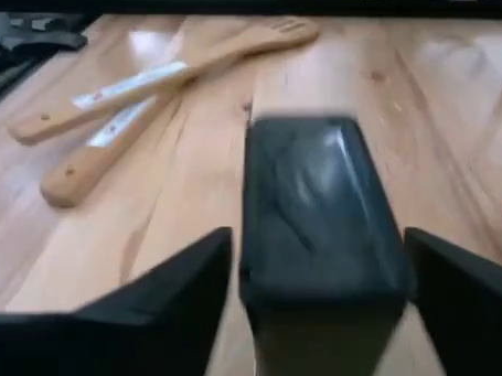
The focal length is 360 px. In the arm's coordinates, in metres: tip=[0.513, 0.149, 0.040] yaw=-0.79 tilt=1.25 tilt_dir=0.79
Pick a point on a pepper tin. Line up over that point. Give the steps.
Pepper tin: pixel (317, 226)
Going straight down, the gripper lands at: (321, 248)
Error right in the picture ≈ -0.003 m
Error up in the picture ≈ -0.018 m (measured parallel to the ground, though from here the point appears above the landing spot)
Picture right, in the arm's axes = (cos(yaw), sin(yaw)) = (cos(-0.79), sin(-0.79)) = (0.704, -0.710)
Picture up, in the arm's axes = (-sin(yaw), cos(yaw)) = (0.710, 0.704)
Move = error right * picture right + error up * picture up = -0.003 * (0.704, -0.710) + (-0.018) * (0.710, 0.704) = (-0.015, -0.011) m
Target = tip + move = (0.513, 0.149) + (-0.015, -0.011) = (0.498, 0.138) m
Distance to move = sqrt((-0.015)^2 + (-0.011)^2) = 0.019 m
Already lined up (within 0.02 m)? 0.019 < 0.02, so yes
